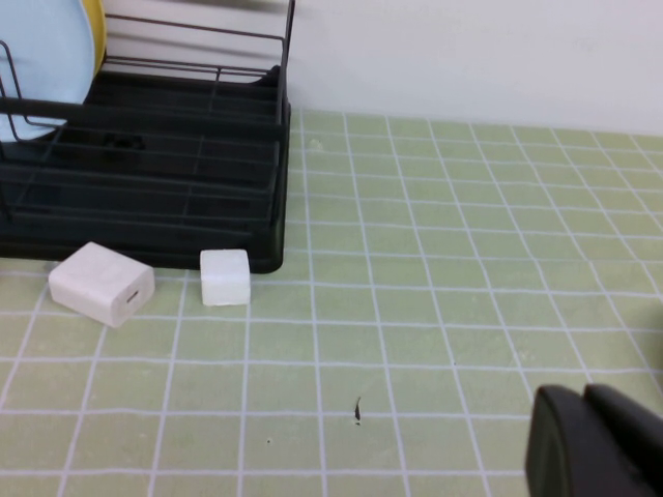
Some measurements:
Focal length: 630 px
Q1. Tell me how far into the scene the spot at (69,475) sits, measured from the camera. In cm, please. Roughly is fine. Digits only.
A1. 35

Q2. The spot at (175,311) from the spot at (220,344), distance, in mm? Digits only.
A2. 42

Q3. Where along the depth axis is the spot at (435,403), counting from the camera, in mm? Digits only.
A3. 416

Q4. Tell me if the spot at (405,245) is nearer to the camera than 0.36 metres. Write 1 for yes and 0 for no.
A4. 0

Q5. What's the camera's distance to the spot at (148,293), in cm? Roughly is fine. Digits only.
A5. 44

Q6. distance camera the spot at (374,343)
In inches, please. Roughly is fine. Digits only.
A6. 17

